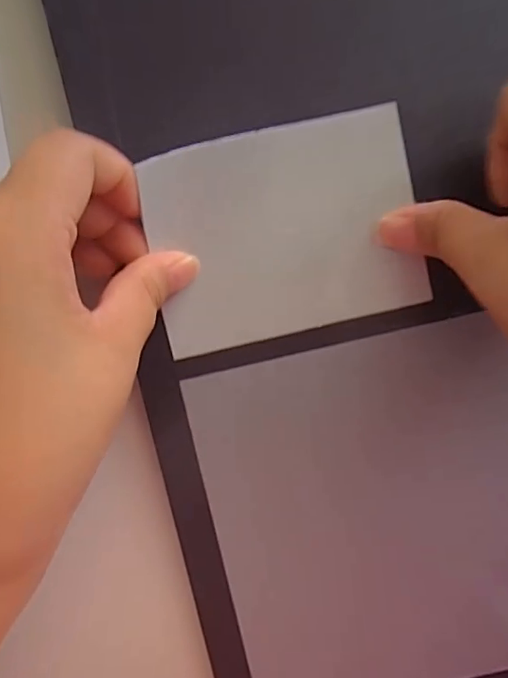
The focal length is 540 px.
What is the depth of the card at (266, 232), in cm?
22.0
